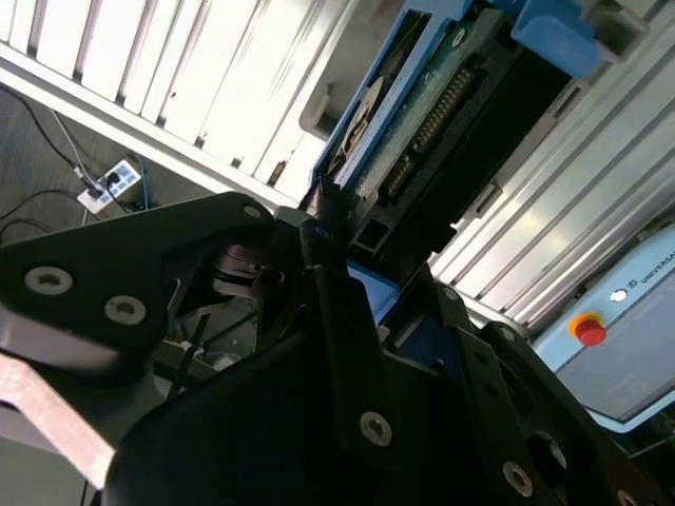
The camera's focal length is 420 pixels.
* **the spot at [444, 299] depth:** 123 mm.
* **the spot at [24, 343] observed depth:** 62 mm.
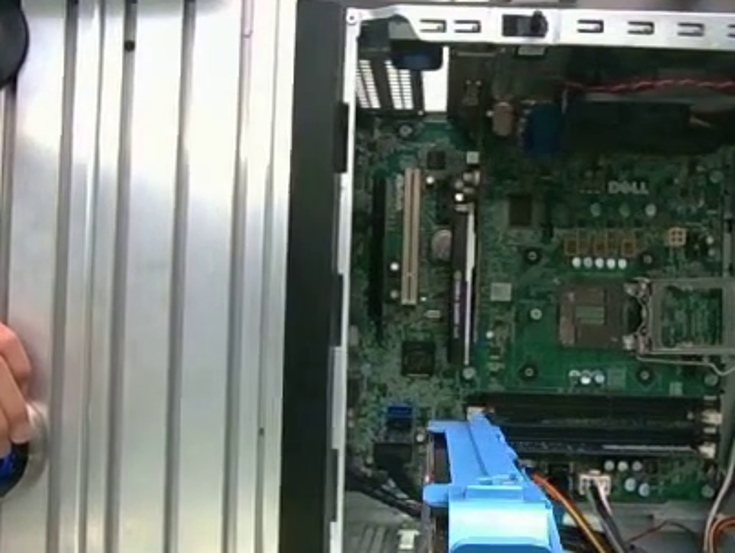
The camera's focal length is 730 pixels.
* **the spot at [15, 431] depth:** 472 mm.
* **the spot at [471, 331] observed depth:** 426 mm.
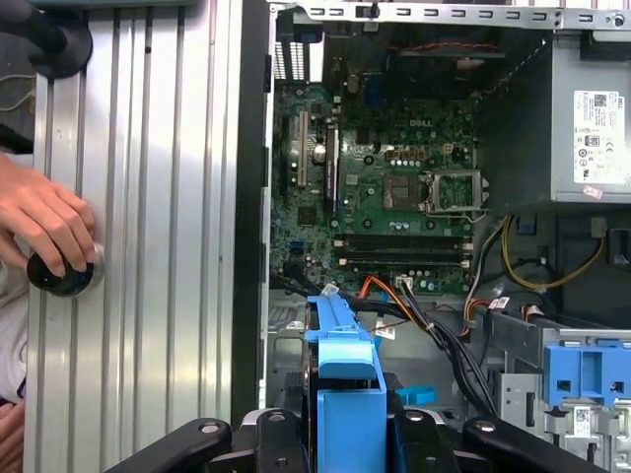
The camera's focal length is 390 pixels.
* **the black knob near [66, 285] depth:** 436 mm.
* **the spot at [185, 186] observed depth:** 481 mm.
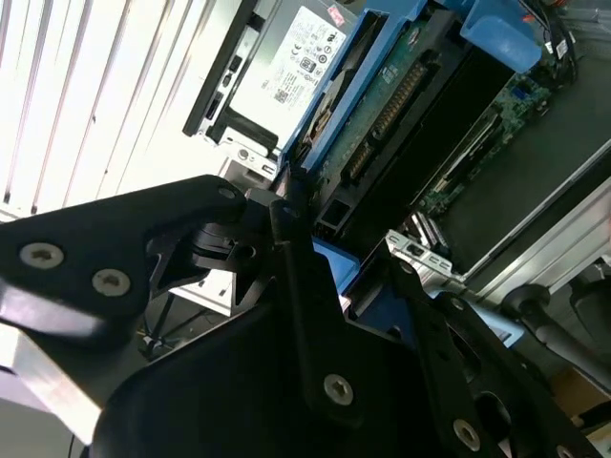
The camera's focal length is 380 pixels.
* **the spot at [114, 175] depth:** 549 mm.
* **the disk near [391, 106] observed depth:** 113 mm.
